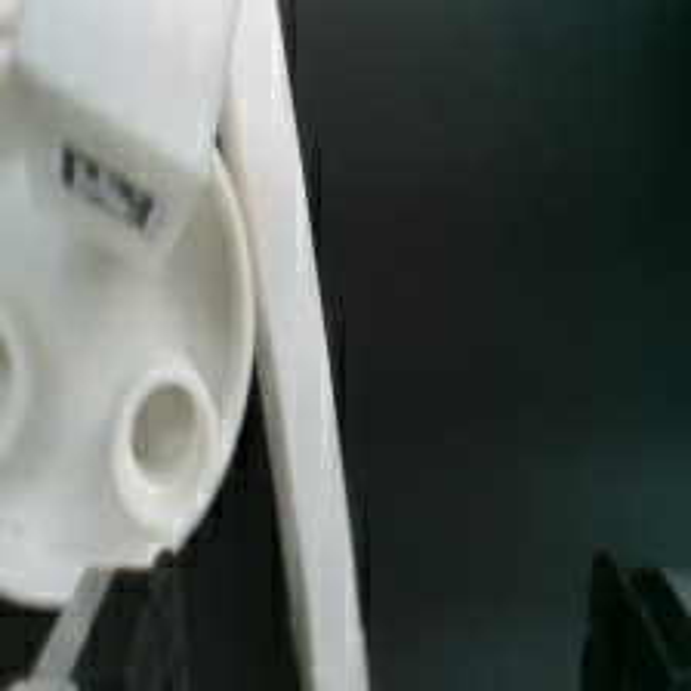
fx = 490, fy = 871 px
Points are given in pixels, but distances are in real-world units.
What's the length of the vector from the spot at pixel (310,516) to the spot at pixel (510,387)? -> 14 centimetres.
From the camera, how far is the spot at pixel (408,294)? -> 23 centimetres.
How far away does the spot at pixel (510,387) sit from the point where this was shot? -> 27 centimetres.
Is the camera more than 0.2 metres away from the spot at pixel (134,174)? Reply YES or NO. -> NO.
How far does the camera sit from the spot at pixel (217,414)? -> 17 centimetres.
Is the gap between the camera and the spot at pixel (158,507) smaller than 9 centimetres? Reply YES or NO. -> NO.
